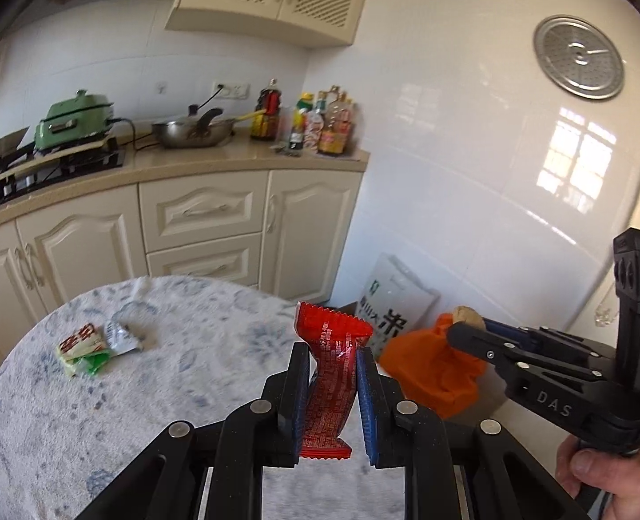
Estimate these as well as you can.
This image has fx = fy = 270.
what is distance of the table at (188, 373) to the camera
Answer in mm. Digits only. 259
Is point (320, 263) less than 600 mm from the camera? no
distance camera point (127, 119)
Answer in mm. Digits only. 848
